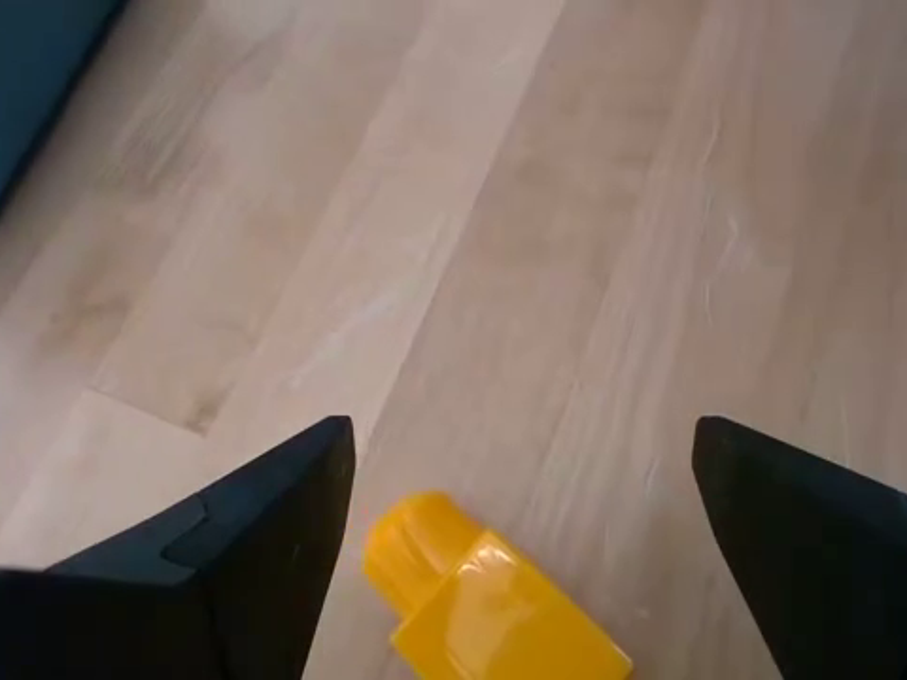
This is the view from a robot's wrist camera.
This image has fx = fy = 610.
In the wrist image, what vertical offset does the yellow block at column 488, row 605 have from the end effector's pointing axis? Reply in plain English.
In the tool frame, the up-or-down offset from the tool line to the yellow block at column 488, row 605 is 1.5 in down.
